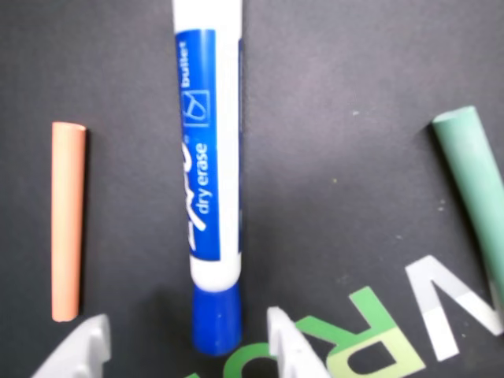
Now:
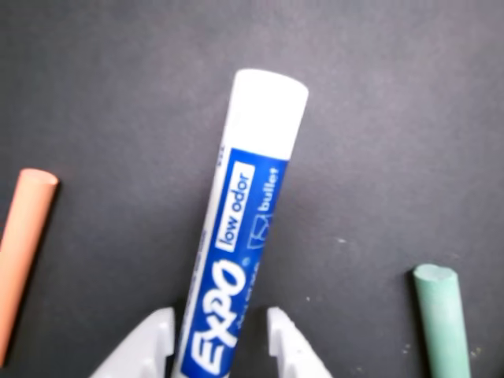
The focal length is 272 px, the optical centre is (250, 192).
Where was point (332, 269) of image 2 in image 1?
[352, 144]
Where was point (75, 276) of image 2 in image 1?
[122, 214]
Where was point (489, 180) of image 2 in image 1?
[485, 13]
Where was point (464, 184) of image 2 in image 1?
[462, 22]
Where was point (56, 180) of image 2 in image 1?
[84, 128]
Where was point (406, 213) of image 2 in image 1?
[413, 66]
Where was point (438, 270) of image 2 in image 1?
[455, 110]
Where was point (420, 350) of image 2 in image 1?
[456, 203]
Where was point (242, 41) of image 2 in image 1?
out of view
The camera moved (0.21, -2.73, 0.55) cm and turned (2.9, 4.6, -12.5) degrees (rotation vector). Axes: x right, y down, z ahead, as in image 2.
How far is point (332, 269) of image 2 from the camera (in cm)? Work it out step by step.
Same point in image 1: (352, 144)
Lens distortion: small
Without the rotation = (352, 144) rotated by (-2.9, -4.6, 12.5) degrees = (334, 179)
Shift in y = 179 - 269 = -90 px
Pixels from centre = 179 - 192 = -13 px
Depth = (focal length · move down - pixels from centre · move ahead) / shift = (272 · (-2.73) - (-13) · 0.55) / (-90) = (-742.56 - (-7.15)) / (-90) = -735.41 / (-90) = 8.2 cm
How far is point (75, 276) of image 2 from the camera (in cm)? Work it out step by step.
Same point in image 1: (122, 214)
Lens distortion: small
Without the rotation = (122, 214) rotated by (-2.9, -4.6, 12.5) degrees = (91, 197)
Shift in y = 197 - 276 = -79 px
Pixels from centre = 197 - 192 = 5 px
Depth = (focal length · move down - pixels from centre · move ahead) / shift = (272 · (-2.73) - 5 · 0.55) / (-79) = (-742.56 - 2.75) / (-79) = -745.31 / (-79) = 9.4 cm
